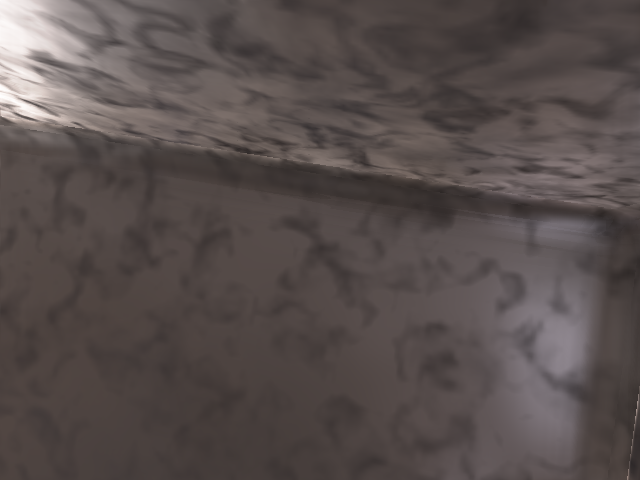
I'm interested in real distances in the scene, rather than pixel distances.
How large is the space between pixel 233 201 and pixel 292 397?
16.4cm

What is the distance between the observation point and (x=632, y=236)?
32.2cm

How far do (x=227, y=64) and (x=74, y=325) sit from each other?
0.964 feet

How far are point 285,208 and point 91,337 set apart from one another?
0.640 ft

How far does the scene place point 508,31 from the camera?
12.8cm

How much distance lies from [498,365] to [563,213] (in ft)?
0.402

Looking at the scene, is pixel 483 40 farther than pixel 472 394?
No

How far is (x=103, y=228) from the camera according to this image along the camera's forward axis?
383 mm

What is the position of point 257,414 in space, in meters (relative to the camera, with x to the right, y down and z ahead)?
(-0.049, 0.138, 0.356)

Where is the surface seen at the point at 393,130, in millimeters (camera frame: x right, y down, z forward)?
(38, -56, 231)

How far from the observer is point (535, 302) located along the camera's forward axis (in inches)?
13.40

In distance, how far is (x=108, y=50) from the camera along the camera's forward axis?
19.3 cm

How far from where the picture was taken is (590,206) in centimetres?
31.4

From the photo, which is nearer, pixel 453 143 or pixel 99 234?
pixel 453 143

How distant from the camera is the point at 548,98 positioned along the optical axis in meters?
0.165

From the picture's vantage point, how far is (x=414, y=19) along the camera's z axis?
131mm

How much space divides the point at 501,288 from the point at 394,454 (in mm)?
150

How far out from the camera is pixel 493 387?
1.111 ft

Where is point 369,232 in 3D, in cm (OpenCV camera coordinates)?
(3.9, -0.6, 35.8)

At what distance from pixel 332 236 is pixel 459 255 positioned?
3.93 inches

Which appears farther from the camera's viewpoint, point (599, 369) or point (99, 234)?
point (99, 234)

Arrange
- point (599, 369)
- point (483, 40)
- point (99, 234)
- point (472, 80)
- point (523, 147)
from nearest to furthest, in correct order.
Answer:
point (483, 40), point (472, 80), point (523, 147), point (599, 369), point (99, 234)

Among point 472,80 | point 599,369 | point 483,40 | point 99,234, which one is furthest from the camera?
point 99,234
